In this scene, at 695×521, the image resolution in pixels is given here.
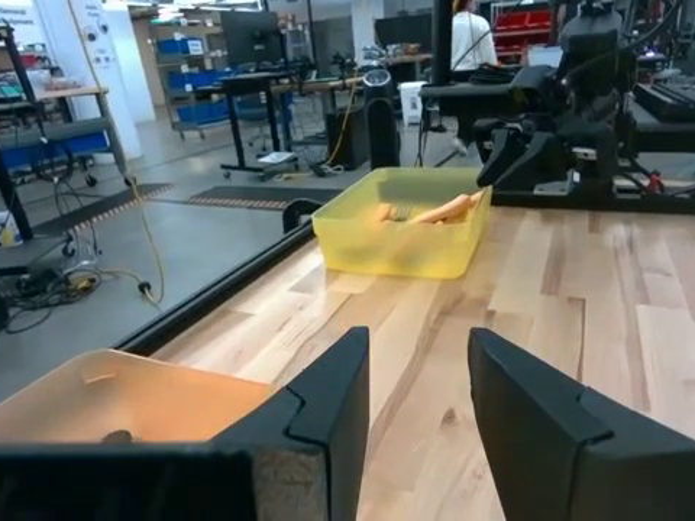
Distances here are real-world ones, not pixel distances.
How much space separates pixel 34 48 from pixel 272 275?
537.8 cm

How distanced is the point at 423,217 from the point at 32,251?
10.381 ft

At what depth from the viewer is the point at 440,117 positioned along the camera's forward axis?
1.158 m

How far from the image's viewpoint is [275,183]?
458.1cm

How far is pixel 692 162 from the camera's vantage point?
3.012ft

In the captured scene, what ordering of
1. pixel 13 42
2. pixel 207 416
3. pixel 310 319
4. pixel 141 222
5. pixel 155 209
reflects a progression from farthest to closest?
pixel 155 209 → pixel 141 222 → pixel 13 42 → pixel 310 319 → pixel 207 416

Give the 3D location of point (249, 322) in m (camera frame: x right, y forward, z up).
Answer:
(-0.097, 0.478, -0.062)

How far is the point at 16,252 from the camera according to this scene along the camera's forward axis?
3.016 m

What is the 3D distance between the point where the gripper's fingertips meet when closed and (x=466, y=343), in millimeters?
309

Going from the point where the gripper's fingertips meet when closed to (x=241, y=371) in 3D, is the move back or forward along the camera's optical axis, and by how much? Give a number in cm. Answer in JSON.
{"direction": "forward", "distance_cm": 29.3}

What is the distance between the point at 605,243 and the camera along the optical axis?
1.814 ft

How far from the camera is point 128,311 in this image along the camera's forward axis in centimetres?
246.3

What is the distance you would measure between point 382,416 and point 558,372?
27.0 centimetres

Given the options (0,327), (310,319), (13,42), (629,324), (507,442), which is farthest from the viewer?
(13,42)

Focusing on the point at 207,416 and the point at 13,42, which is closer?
the point at 207,416

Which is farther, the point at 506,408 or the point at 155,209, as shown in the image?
the point at 155,209

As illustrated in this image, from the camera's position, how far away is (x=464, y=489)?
267 millimetres

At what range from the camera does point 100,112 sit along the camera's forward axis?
4.805m

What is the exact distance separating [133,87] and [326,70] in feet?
7.461

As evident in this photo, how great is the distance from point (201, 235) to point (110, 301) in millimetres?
969

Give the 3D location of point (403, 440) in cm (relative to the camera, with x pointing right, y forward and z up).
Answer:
(3.7, 30.8, -12.0)

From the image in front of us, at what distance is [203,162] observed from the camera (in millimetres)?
5500

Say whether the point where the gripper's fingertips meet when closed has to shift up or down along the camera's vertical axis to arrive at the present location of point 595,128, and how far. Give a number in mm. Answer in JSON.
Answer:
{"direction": "up", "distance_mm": 169}

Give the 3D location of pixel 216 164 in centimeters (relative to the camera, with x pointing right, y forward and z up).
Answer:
(-146.4, 538.6, 108.1)

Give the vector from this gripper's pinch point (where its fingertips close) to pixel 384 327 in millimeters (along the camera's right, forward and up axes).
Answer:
(18, 329, -43)

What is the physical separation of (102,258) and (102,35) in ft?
10.452

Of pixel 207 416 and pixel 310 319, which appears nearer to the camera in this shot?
pixel 207 416
